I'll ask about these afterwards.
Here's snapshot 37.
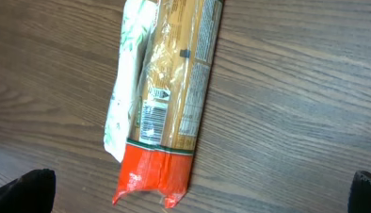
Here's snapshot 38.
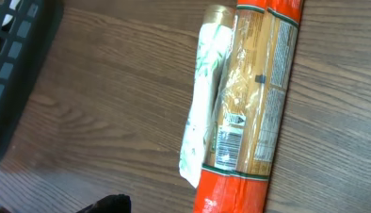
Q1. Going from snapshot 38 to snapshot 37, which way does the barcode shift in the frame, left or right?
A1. Left

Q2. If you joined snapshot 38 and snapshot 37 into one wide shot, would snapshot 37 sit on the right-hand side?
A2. Yes

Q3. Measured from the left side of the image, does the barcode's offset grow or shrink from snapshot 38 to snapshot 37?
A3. Shrink

